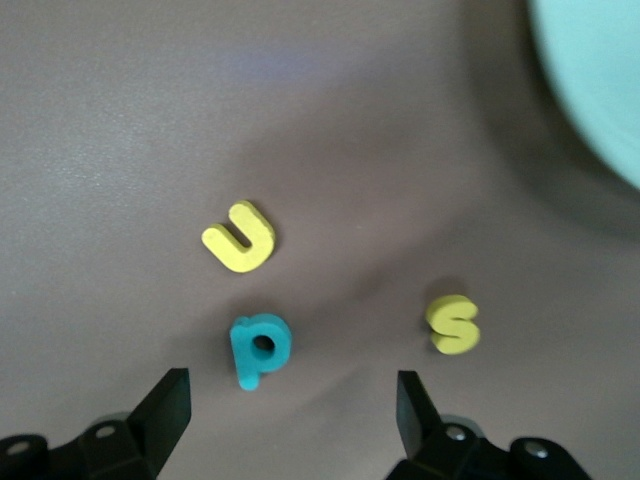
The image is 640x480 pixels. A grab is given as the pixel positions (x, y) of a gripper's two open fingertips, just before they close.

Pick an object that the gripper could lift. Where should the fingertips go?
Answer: [[432, 260], [467, 379]]

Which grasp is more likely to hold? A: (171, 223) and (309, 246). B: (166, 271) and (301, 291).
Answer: A

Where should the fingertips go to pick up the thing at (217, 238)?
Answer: [[204, 272], [284, 199]]

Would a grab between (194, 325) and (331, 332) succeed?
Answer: Yes

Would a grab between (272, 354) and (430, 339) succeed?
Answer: No

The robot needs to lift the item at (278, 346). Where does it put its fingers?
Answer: [[212, 352], [317, 345]]

